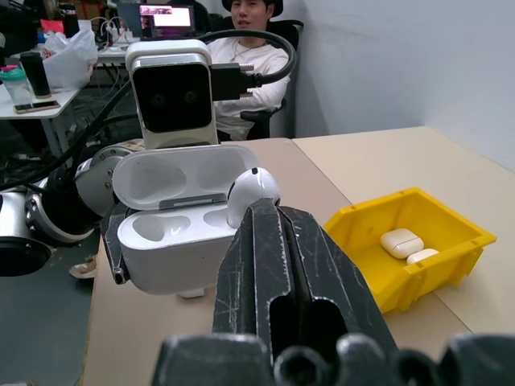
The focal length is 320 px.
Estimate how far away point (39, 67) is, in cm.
113.7
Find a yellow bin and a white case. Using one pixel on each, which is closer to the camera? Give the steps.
Yellow bin: at (397, 283), depth: about 29.7 cm
White case: at (174, 243), depth: about 10.5 cm
Comparison: 10.5 < 29.7
Closer: white case
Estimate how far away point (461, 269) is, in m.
0.343
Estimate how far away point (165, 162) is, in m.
0.121
